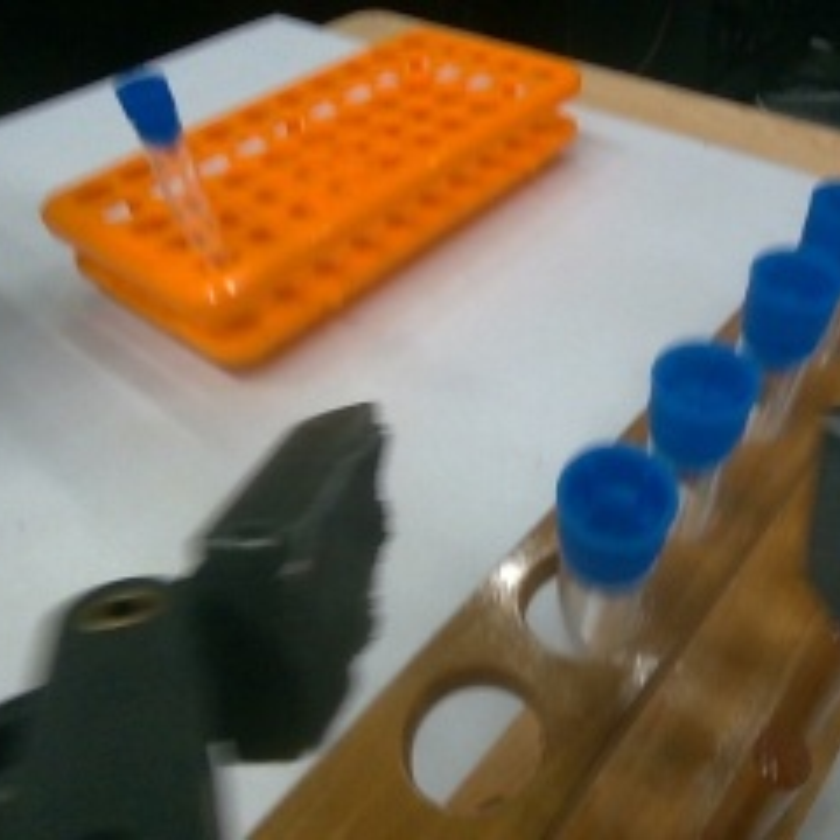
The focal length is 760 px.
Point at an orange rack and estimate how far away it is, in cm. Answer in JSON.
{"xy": [348, 166], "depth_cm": 33.1}
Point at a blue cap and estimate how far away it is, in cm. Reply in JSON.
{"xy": [617, 484], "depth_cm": 10.5}
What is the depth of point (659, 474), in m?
0.103
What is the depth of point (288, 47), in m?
0.570
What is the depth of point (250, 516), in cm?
7.1
